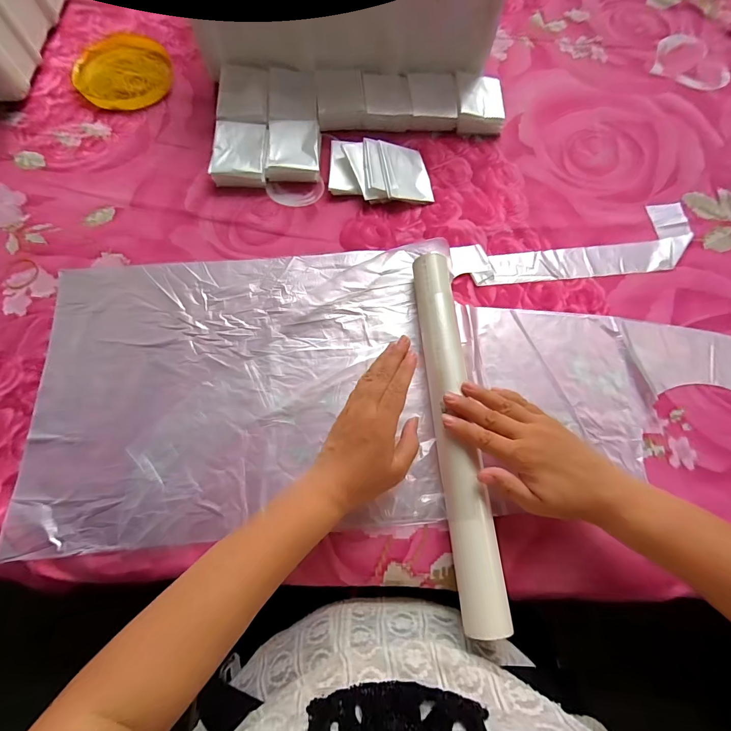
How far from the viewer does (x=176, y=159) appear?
0.488m

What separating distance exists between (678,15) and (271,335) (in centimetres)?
82.5

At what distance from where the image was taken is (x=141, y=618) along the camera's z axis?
25.4cm

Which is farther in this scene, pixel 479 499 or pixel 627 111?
pixel 627 111

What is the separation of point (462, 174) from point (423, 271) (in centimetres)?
18.5

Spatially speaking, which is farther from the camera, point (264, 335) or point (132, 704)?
point (264, 335)

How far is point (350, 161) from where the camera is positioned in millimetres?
465

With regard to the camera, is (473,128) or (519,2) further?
(519,2)

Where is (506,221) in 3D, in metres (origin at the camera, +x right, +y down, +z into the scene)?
(0.177, -0.182, 0.470)

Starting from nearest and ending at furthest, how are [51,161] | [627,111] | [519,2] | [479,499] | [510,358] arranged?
[479,499], [510,358], [51,161], [627,111], [519,2]

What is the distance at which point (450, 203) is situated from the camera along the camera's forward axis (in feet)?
1.569

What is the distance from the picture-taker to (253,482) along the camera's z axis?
0.362 metres

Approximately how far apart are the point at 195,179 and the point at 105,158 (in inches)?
4.81

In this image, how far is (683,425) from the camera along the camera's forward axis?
387 mm

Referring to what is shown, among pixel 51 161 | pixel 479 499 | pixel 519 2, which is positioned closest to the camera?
pixel 479 499

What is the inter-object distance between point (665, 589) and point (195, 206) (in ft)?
2.054

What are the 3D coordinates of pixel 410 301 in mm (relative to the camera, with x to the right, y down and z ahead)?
(52, -75, 433)

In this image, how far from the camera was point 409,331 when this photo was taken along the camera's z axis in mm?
418

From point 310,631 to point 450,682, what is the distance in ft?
0.424

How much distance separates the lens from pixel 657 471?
1.214 feet

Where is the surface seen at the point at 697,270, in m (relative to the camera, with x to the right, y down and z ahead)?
(0.400, -0.114, 0.450)

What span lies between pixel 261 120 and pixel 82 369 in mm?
373

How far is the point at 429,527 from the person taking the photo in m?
0.354
